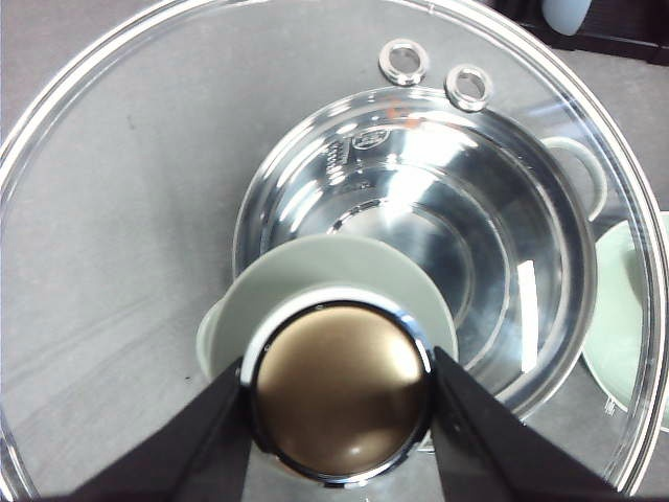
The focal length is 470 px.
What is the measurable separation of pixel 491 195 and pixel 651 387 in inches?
9.02

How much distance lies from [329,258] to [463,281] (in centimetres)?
31.8

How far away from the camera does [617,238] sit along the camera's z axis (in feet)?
1.542

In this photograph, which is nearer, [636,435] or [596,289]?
[636,435]

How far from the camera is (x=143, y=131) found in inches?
18.43

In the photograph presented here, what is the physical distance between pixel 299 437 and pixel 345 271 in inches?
1.62

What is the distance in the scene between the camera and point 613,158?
0.548ft

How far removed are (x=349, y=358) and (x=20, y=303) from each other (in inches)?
17.26

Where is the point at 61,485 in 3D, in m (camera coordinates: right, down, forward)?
(-0.241, 0.198, 0.399)

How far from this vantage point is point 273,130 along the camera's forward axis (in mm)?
476

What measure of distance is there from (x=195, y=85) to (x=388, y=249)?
0.422 metres

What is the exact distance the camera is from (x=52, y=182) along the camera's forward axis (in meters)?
0.453

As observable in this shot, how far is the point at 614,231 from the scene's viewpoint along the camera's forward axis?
1.515 feet

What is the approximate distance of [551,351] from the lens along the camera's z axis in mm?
330

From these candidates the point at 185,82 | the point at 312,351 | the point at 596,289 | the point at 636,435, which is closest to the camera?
the point at 312,351

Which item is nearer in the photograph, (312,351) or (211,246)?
(312,351)

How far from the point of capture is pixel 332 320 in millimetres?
104

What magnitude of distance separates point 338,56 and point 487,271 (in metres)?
0.270

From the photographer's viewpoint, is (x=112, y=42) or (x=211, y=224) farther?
(x=211, y=224)

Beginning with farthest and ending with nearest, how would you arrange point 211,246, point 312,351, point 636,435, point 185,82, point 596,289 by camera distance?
point 185,82 → point 211,246 → point 596,289 → point 636,435 → point 312,351

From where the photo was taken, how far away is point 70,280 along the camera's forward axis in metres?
0.435

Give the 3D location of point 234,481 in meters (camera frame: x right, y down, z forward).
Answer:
(-0.022, 0.046, 0.094)

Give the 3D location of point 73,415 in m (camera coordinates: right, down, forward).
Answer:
(-0.236, 0.143, 0.411)
